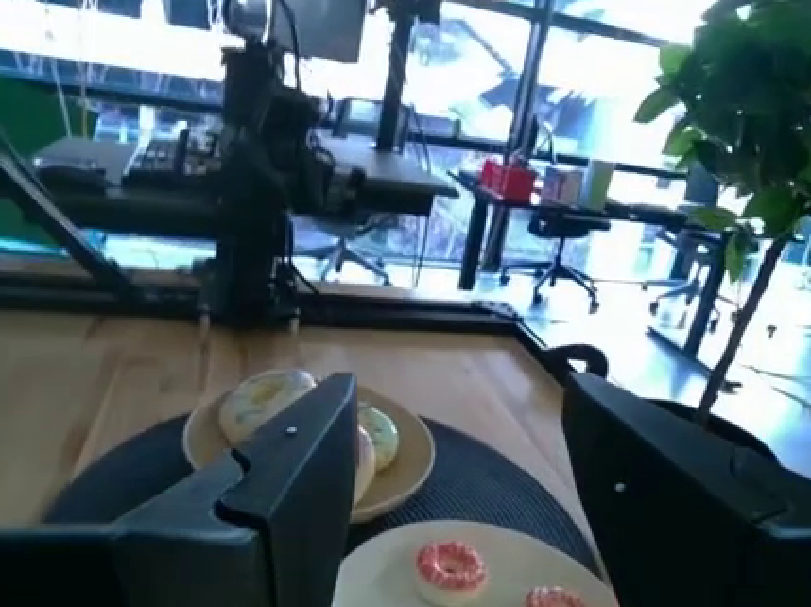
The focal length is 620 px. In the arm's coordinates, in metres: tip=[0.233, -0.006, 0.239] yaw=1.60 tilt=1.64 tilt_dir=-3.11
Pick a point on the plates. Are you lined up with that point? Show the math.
Plates: pixel (399, 486)
Spot straight below the gripper: below the image
Offset right in the image ≈ 0.011 m
Offset up in the image ≈ 0.309 m
Image right, in the arm's axes = (cos(yaw), sin(yaw)) = (cos(1.60), sin(1.60)) = (-0.029, 1.000)
Image up, in the arm's axes = (-sin(yaw), cos(yaw)) = (-1.000, -0.029)
Move = offset right · image right + offset up · image up = 0.011 · (-0.029, 1.000) + 0.309 · (-1.000, -0.029) = (-0.309, 0.002) m
Goal = tip + move = (0.233, -0.006) + (-0.309, 0.002) = (-0.076, -0.004) m
Distance to move = √((-0.309)² + 0.002²) = 0.309 m
Lined up (within 0.02 m)? 0.309 ≥ 0.02, so no
